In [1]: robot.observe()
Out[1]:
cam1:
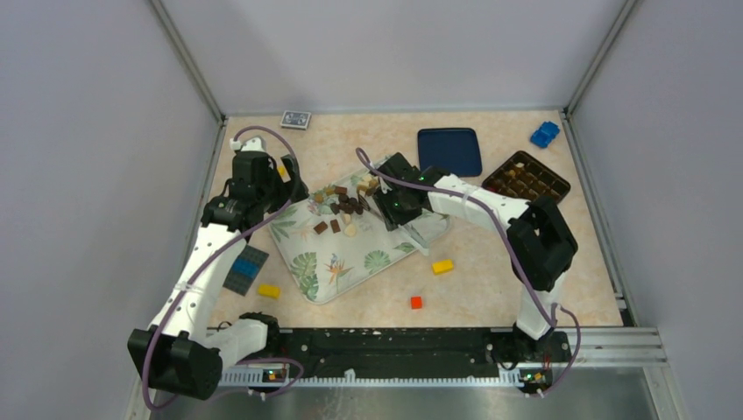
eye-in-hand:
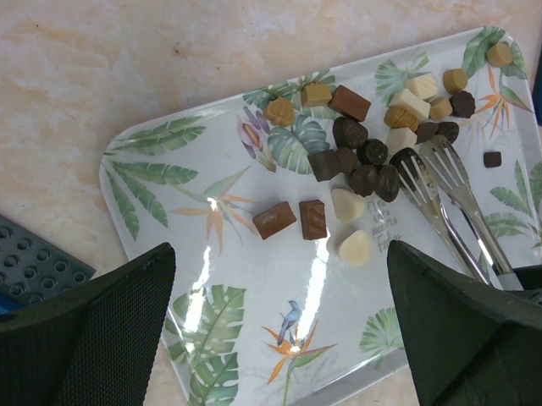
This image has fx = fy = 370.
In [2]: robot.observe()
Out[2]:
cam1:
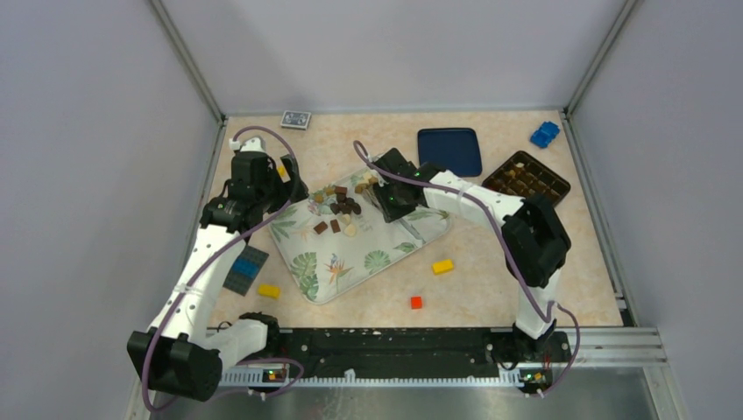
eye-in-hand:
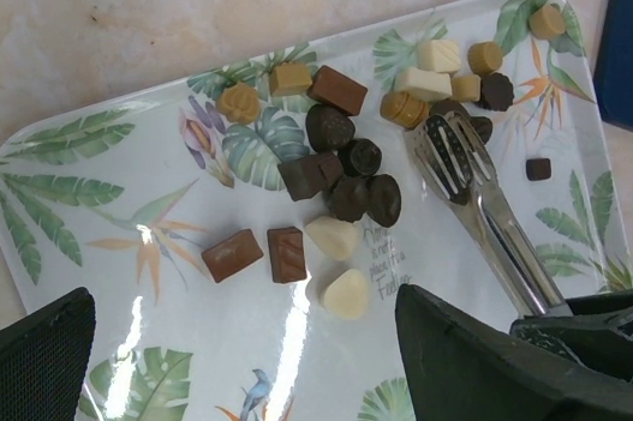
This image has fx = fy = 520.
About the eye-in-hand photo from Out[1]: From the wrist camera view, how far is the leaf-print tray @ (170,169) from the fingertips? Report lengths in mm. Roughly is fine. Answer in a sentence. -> The leaf-print tray @ (170,169) sits 196 mm from the gripper's fingertips.
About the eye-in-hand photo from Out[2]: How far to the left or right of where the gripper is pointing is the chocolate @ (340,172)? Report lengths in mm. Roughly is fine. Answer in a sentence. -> I need to move sideways to line up with the chocolate @ (340,172), and the move is 63 mm to the right.
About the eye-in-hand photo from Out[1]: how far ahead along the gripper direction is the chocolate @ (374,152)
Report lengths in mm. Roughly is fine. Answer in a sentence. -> Ignoring sideways offset, the chocolate @ (374,152) is ahead of the fingertips along the gripper's pointing direction by 180 mm.
